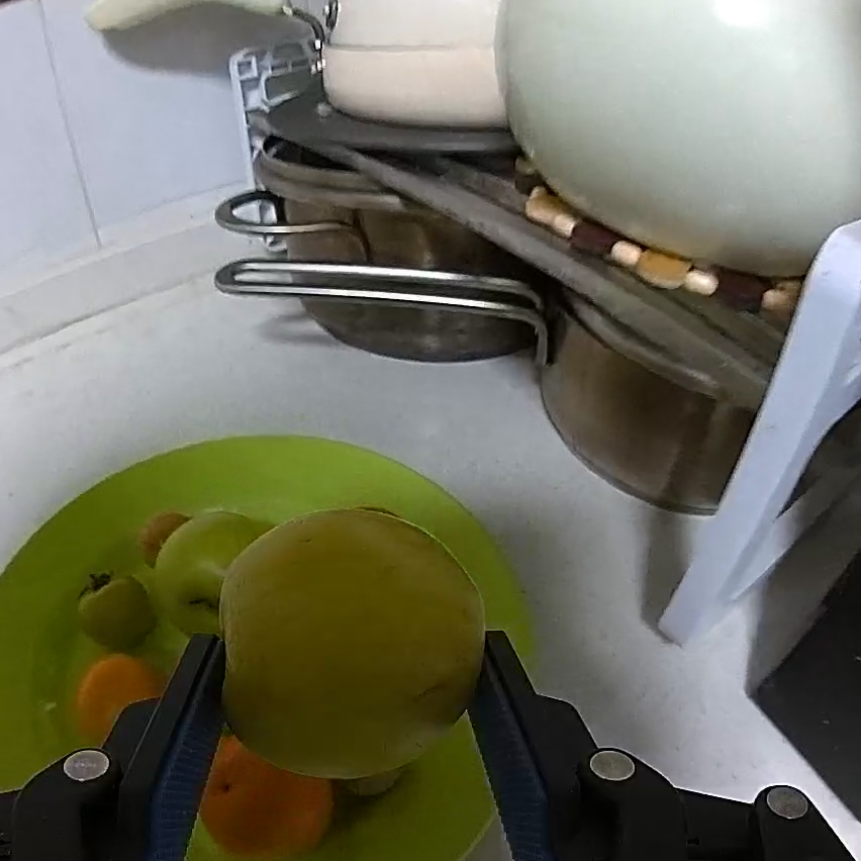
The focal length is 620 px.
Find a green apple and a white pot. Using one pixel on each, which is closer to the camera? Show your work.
Green apple: pixel (198, 567), depth: about 20.6 cm
White pot: pixel (703, 57), depth: about 11.0 cm
Compare the depths: 11.0 < 20.6
Closer: white pot
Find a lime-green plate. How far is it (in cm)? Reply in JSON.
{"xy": [420, 835], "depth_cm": 16.6}
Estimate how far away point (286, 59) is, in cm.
35.3
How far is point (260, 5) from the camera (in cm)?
28.1
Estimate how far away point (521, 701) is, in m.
0.093
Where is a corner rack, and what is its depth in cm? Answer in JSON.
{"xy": [835, 390], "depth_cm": 12.0}
